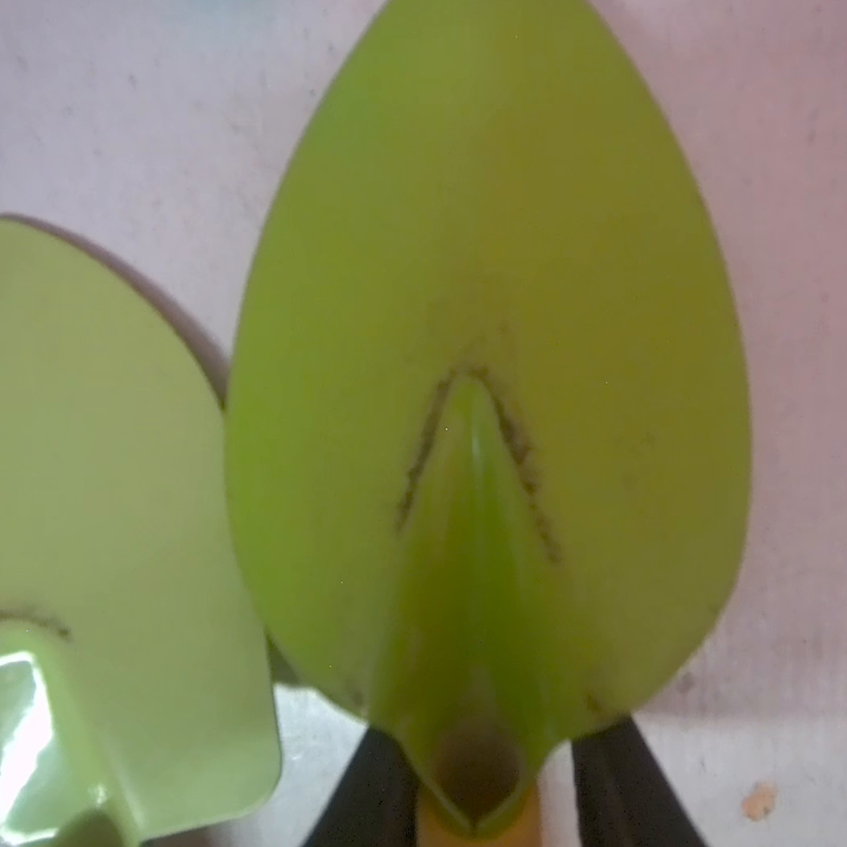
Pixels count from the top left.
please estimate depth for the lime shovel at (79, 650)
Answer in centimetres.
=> Around 9.1 cm
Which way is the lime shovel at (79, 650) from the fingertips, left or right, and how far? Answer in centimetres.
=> Left by 7.1 cm
